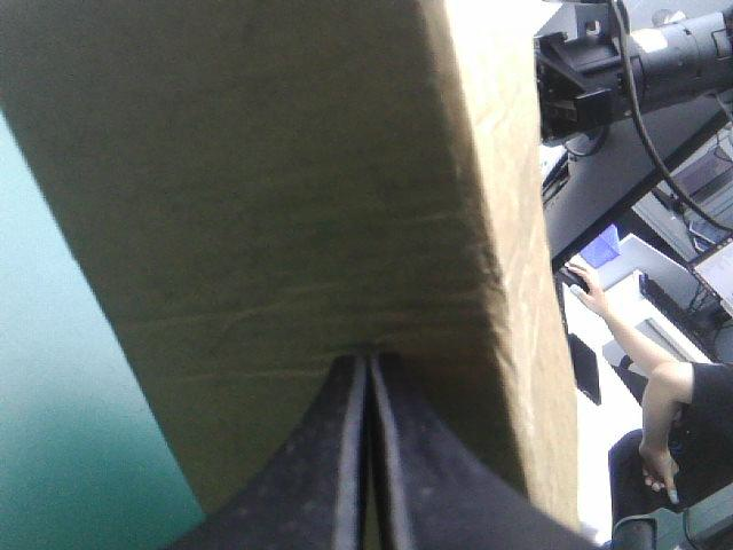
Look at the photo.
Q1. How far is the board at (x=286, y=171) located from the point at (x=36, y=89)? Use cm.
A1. 5.5 centimeters

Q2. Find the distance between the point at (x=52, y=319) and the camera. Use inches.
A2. 15.9 inches

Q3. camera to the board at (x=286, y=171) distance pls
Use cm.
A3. 10.7 centimeters

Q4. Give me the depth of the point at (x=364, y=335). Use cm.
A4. 11.8 centimeters

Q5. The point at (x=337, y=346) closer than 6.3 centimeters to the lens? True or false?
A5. False

